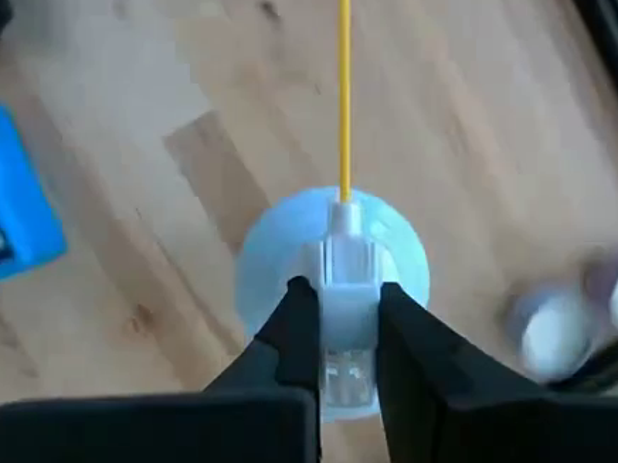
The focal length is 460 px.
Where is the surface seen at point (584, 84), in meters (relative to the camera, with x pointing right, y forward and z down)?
(0.214, 0.350, -0.114)

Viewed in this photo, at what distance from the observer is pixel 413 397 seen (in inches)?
2.85

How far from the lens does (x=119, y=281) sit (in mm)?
348

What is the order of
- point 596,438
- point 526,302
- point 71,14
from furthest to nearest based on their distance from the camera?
point 526,302, point 71,14, point 596,438

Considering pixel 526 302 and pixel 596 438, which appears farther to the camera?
pixel 526 302

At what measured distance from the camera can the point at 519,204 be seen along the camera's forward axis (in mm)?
359

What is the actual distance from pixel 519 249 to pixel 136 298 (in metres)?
0.301

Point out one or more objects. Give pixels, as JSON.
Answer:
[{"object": "thin yellow tube", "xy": [345, 85]}]

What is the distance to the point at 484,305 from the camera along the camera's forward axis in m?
0.368

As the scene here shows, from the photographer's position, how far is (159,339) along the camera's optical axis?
1.166 feet

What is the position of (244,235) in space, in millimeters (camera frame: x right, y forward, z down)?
(-49, 349, 3)

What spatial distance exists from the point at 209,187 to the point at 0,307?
0.597ft

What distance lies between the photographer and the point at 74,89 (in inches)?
12.96

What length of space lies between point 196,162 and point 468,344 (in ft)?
0.973

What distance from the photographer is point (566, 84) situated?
0.350 metres

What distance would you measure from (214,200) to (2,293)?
6.88 inches

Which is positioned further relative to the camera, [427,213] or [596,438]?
[427,213]

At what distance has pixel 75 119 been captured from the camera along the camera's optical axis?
0.332 metres
